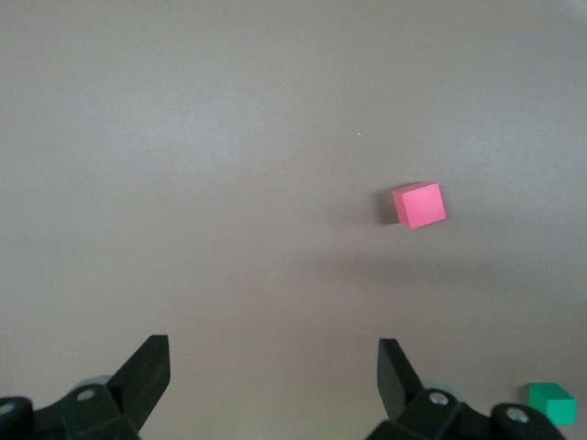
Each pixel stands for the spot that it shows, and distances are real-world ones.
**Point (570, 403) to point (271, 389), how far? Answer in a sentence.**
The distance from point (570, 403) to point (271, 389) is 54.0 cm.

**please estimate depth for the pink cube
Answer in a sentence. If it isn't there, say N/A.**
By my estimate, the pink cube is 56.2 cm from the camera.

